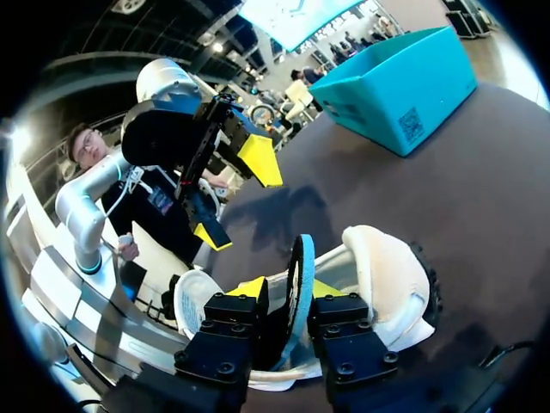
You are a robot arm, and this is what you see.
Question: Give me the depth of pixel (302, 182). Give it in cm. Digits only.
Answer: 43.5

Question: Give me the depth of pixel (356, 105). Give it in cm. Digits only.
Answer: 24.9

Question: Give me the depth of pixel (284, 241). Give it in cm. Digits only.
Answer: 34.6

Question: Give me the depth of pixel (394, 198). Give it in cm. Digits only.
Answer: 21.3

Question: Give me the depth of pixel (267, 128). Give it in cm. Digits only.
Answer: 270.1

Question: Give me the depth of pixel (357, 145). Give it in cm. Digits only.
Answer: 35.2

